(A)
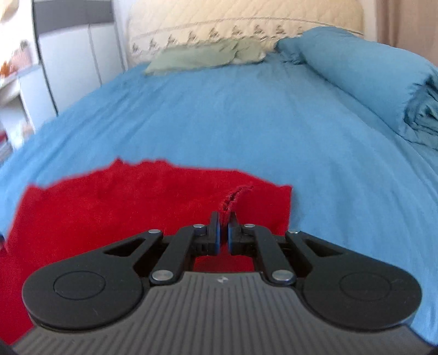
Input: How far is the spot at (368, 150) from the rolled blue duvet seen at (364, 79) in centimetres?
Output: about 27.2 centimeters
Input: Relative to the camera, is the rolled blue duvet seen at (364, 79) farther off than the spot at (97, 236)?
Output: yes
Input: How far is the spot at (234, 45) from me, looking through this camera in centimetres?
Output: about 98.5 centimeters
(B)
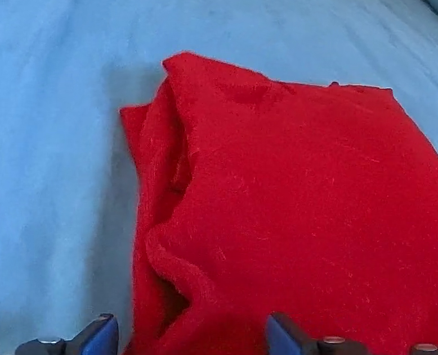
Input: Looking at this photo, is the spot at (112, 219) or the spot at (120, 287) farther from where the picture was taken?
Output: the spot at (112, 219)
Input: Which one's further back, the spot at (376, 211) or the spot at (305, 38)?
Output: the spot at (305, 38)
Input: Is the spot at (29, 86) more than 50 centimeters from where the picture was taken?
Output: no
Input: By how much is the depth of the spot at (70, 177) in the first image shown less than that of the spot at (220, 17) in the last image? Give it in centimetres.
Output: 13.5 centimeters
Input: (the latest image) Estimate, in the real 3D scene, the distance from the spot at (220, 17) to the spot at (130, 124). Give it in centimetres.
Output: about 26.2 centimeters
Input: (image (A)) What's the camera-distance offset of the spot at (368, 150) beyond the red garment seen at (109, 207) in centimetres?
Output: about 4.9 centimeters
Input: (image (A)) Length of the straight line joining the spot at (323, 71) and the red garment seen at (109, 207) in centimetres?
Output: about 81.4 centimeters
